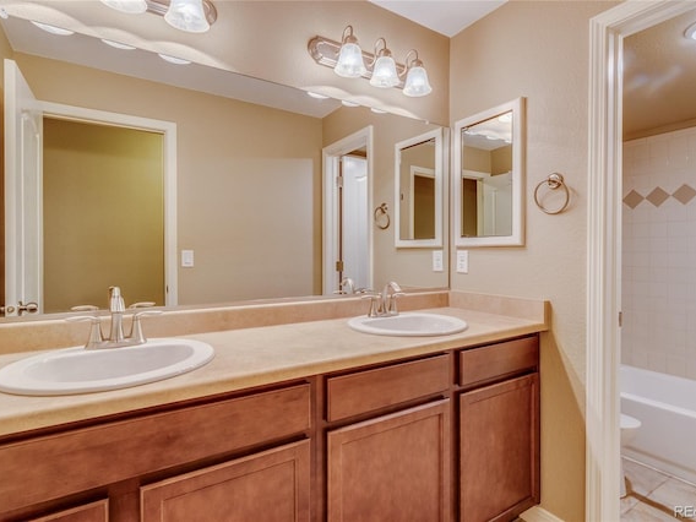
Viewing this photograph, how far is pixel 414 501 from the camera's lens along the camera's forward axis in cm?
125

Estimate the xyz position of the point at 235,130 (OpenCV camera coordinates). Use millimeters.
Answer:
(-469, -549, 1593)

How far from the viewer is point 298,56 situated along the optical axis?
165cm

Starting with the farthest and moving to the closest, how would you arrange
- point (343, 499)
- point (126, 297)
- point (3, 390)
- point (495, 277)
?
point (495, 277)
point (126, 297)
point (343, 499)
point (3, 390)

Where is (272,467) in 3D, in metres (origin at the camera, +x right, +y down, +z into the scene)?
(-0.20, 0.54, 0.99)

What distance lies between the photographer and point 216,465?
3.04 feet

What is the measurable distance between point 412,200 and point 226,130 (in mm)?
1033

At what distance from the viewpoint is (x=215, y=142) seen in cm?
156

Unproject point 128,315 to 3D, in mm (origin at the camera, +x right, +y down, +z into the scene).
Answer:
(-759, 189, 1324)

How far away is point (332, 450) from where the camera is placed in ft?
3.58

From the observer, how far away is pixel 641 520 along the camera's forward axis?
5.38 ft

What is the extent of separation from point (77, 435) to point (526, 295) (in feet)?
5.42

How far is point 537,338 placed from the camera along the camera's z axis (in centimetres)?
162

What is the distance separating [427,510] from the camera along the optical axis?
4.21 ft

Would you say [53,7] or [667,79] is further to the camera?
[667,79]

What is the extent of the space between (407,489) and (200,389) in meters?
0.80

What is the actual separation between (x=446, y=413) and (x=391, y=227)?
40.4 inches

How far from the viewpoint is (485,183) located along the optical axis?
192 centimetres

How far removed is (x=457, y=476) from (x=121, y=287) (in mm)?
1396

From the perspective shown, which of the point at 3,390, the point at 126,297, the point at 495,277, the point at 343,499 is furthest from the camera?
the point at 495,277

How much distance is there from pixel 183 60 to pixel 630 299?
3474mm

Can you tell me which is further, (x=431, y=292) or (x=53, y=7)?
(x=431, y=292)
